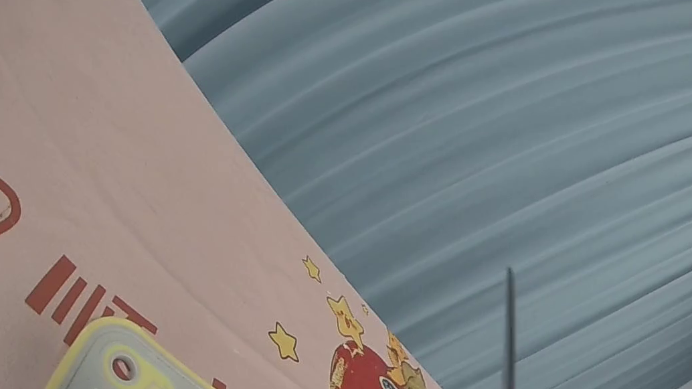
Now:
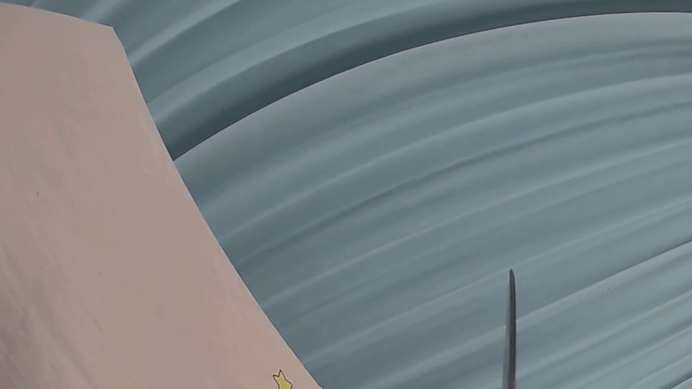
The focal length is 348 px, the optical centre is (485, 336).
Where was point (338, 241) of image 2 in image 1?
[336, 141]
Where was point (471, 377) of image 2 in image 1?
[475, 270]
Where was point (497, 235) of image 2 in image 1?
[495, 126]
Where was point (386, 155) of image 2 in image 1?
[379, 50]
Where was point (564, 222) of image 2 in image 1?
[562, 113]
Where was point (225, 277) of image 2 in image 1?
[249, 172]
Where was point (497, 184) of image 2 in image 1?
[494, 75]
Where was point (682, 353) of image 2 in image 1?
[678, 249]
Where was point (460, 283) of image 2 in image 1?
[459, 176]
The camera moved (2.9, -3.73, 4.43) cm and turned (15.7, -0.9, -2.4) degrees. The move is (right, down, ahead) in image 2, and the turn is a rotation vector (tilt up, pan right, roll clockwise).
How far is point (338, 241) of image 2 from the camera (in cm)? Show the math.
Same point in image 1: (336, 141)
Lens distortion: too large to triangulate
Estimated depth ≈ 86.2 cm
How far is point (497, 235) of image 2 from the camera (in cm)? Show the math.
Same point in image 1: (495, 126)
Lens distortion: too large to triangulate
Estimated depth ≈ 99.9 cm
